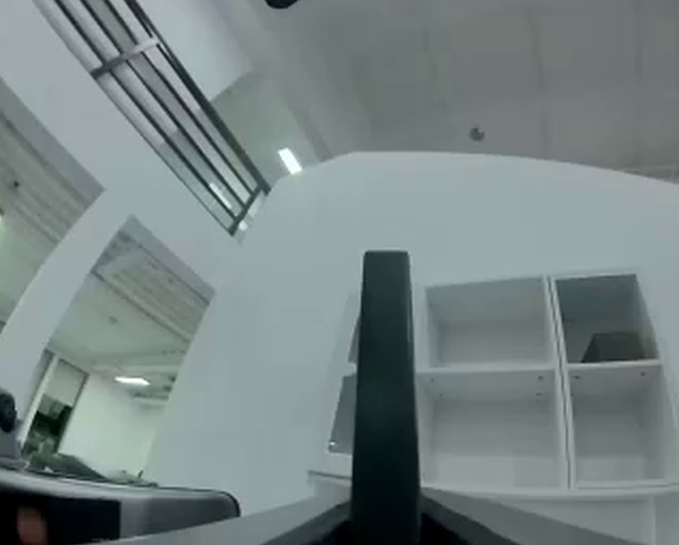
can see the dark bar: 1
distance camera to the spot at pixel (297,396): 1.41 metres
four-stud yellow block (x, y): No four-stud yellow block in this image
